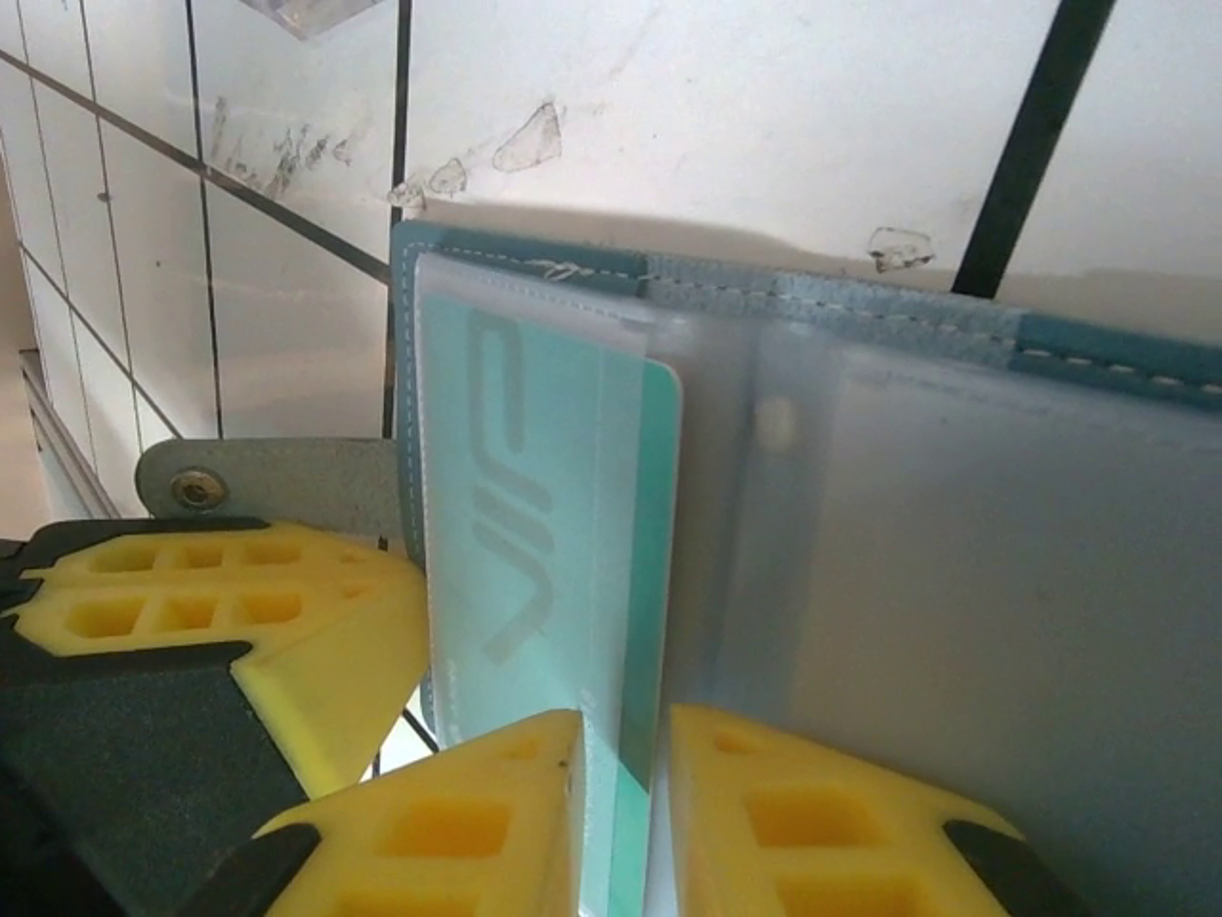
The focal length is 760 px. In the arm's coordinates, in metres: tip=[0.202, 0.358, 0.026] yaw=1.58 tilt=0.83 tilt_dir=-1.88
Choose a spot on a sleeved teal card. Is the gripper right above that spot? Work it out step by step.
Sleeved teal card: pixel (650, 501)
Going straight down, the gripper lands at: (638, 738)
Offset right in the image ≈ 0.004 m
Offset up in the image ≈ 0.032 m
Image right, in the arm's axes = (cos(yaw), sin(yaw)) = (cos(1.58), sin(1.58)) = (-0.009, 1.000)
Image up, in the arm's axes = (-sin(yaw), cos(yaw)) = (-1.000, -0.009)
Move = offset right × image right + offset up × image up = 0.004 × (-0.009, 1.000) + 0.032 × (-1.000, -0.009) = (-0.032, 0.004) m
Goal = tip + move = (0.202, 0.358) + (-0.032, 0.004) = (0.170, 0.362) m
Length of the move = √((-0.032)² + 0.004²) = 0.032 m
Lined up (within 0.02 m)? 0.032 ≥ 0.02, so no
